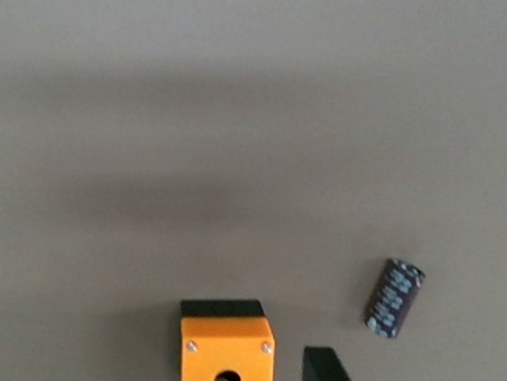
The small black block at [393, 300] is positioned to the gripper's right.
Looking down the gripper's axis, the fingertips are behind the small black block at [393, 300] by 32.9 cm.
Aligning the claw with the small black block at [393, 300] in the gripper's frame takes 20.1 cm right and 11.3 cm down.
